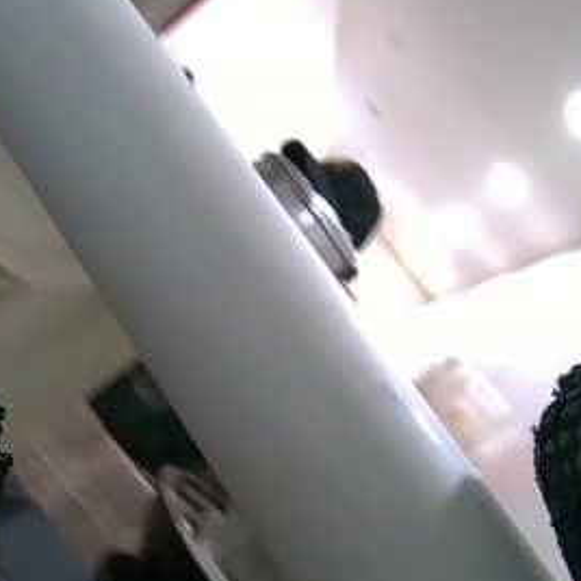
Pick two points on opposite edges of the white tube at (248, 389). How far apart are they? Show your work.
True size ≈ 2.5 cm
Edges: (191, 428), (352, 322)
Size in the image = √((352 - 191)² + (428 - 322)²) = 193 px
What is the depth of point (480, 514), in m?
0.101
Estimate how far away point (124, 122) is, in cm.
12.5
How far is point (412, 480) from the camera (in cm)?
10.1
